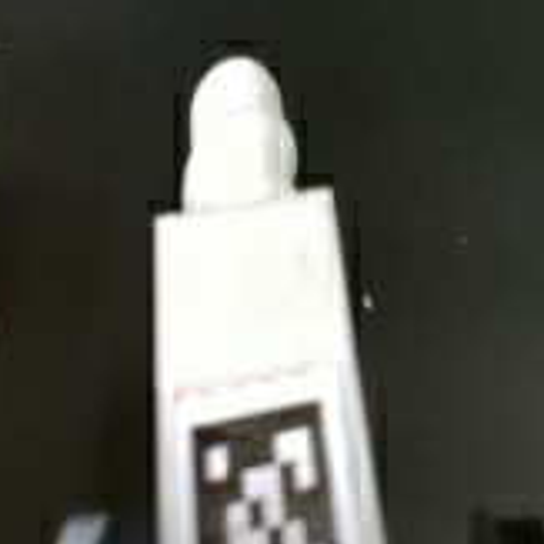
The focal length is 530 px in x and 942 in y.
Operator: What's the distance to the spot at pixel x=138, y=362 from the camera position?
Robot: 11.3cm
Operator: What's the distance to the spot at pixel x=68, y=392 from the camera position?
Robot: 11.1cm
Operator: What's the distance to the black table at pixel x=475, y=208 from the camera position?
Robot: 12.6cm
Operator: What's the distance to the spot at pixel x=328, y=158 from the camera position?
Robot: 13.1cm
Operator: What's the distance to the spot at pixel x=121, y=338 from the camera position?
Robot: 11.5cm
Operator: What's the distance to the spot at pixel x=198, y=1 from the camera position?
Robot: 14.9cm
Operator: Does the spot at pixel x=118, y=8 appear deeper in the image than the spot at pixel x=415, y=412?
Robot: yes
